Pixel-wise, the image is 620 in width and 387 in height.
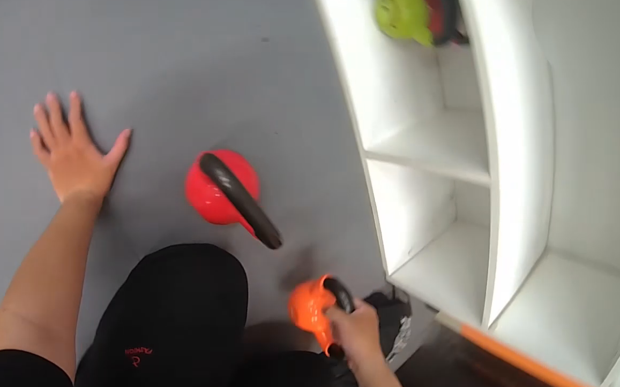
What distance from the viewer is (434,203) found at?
846mm

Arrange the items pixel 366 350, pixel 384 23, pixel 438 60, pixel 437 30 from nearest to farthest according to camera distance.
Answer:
pixel 366 350 → pixel 437 30 → pixel 384 23 → pixel 438 60

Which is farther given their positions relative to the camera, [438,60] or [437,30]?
[438,60]

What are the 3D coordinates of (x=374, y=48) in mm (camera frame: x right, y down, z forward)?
(138, -303, 634)

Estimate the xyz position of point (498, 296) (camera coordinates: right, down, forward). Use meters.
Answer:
(0.367, 0.200, 0.541)

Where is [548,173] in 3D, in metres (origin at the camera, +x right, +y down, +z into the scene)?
(0.534, -0.040, 0.594)

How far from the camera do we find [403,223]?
2.606 feet

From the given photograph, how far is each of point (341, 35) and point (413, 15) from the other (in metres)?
0.154

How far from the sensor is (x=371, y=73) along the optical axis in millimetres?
647

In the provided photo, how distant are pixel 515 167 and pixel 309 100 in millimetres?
386

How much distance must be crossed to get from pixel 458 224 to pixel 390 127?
0.464 metres

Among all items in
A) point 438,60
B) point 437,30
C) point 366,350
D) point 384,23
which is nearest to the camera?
point 366,350

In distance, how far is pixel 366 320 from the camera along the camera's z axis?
47.4cm

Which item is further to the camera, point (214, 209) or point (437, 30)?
point (437, 30)

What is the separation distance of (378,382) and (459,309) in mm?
373

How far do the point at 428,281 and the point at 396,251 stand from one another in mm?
117

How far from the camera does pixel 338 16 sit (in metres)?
0.578

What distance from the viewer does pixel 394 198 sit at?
75.6 cm

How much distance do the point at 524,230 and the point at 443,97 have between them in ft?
1.412

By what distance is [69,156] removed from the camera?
377 mm

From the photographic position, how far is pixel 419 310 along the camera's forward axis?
108.2 centimetres

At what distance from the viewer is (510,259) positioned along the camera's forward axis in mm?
526

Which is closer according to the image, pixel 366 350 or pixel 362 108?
pixel 366 350
